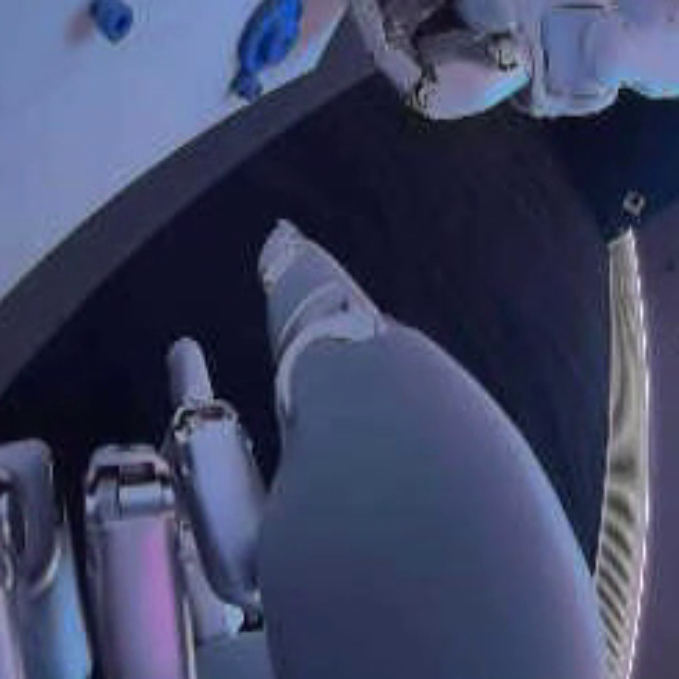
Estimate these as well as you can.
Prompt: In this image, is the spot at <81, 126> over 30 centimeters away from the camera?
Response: no

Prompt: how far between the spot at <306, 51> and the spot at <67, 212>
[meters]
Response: approx. 0.275 meters

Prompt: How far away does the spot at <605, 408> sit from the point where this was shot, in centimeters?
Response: approx. 208.6 centimeters

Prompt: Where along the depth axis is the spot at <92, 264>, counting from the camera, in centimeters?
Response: approx. 26.6 centimeters

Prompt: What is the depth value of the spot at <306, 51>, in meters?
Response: approx. 0.355 meters

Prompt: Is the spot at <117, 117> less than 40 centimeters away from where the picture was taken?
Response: yes

